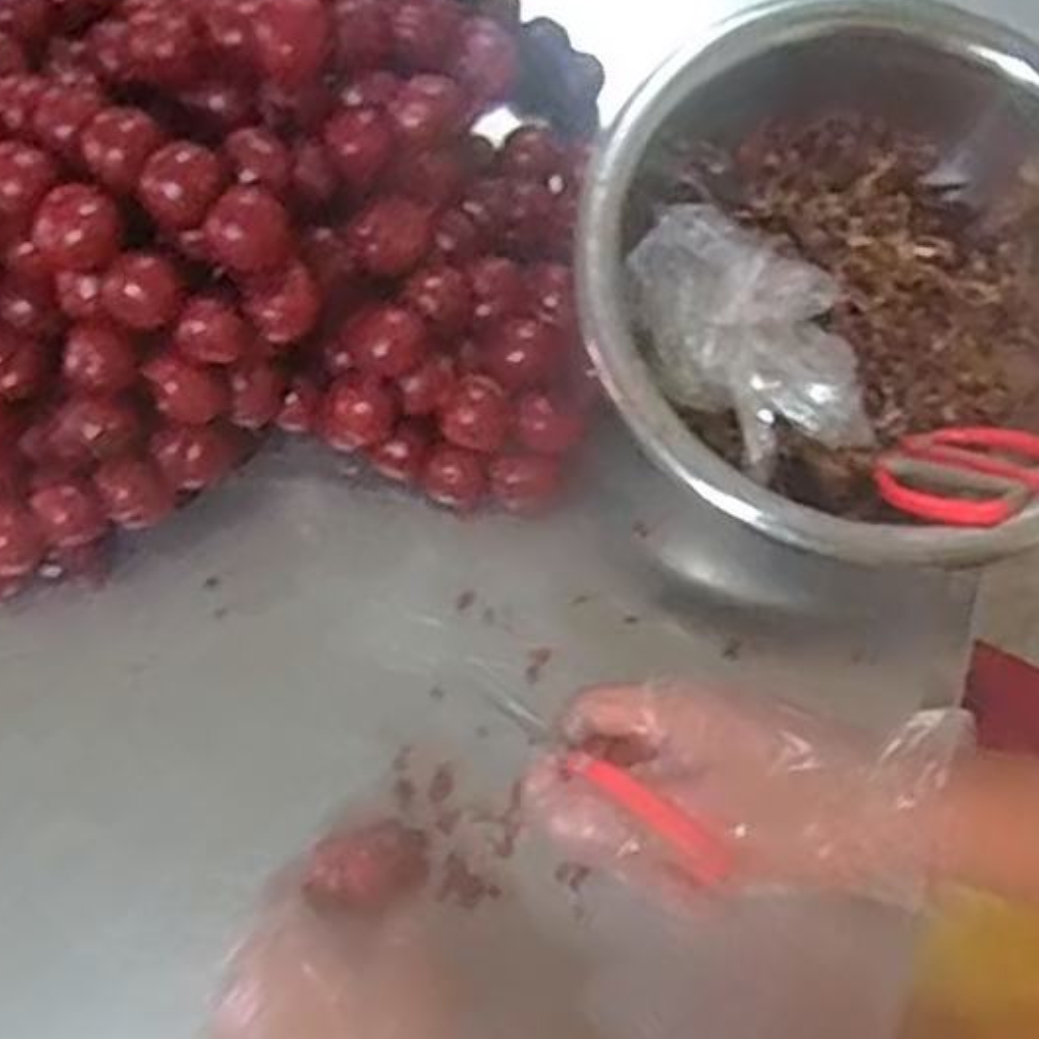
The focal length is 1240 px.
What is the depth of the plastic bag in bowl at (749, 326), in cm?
57.8
